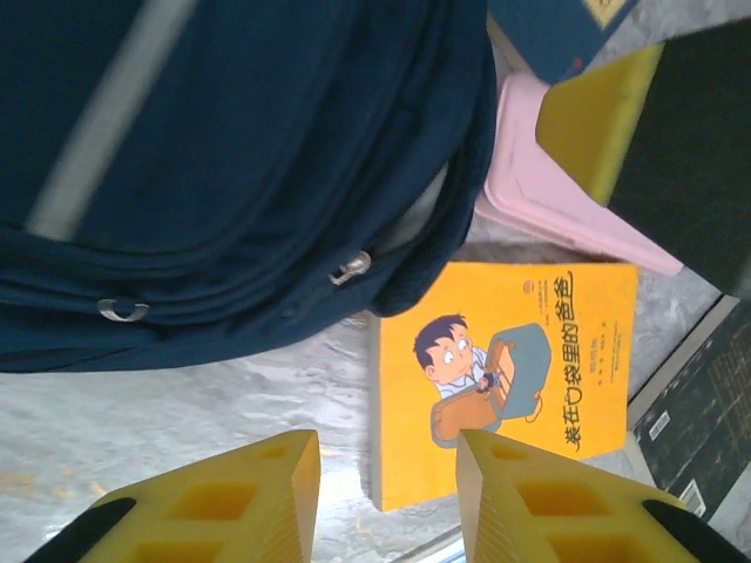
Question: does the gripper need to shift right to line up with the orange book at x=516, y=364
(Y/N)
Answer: Y.

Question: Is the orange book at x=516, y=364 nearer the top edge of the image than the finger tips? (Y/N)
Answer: Y.

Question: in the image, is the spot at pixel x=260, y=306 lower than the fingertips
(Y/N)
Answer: N.

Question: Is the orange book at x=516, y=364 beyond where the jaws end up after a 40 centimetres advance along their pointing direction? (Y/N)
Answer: N.

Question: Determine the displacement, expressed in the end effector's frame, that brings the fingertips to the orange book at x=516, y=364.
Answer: 9.0 centimetres right; 11.0 centimetres down; 18.0 centimetres forward.

